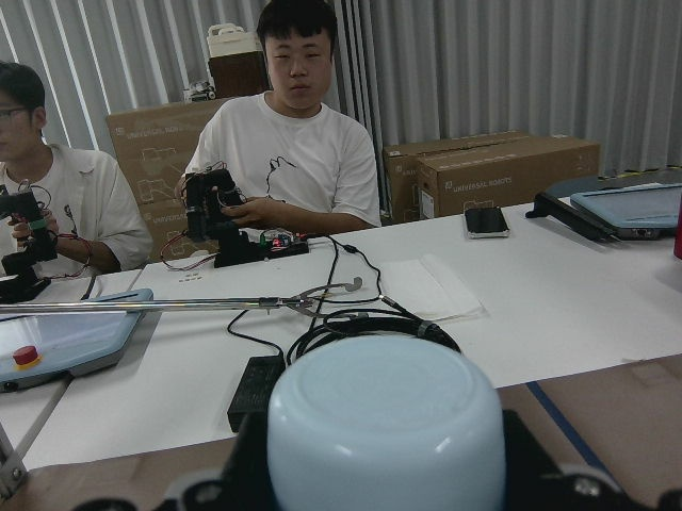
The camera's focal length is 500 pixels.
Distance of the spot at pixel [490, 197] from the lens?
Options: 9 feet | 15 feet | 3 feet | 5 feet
9 feet
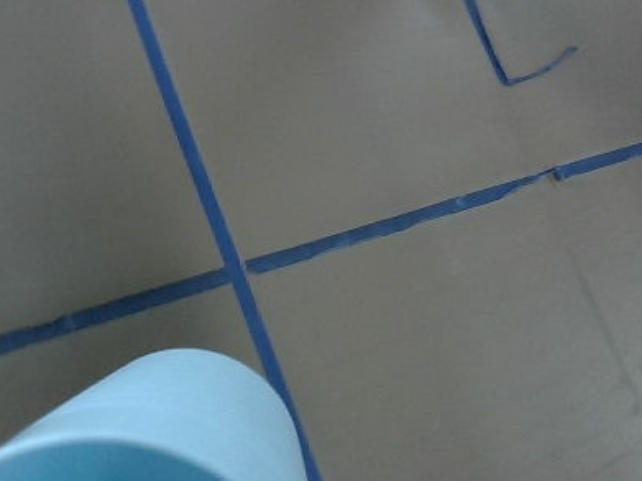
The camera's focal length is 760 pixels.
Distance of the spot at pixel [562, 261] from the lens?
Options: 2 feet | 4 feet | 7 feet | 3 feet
2 feet
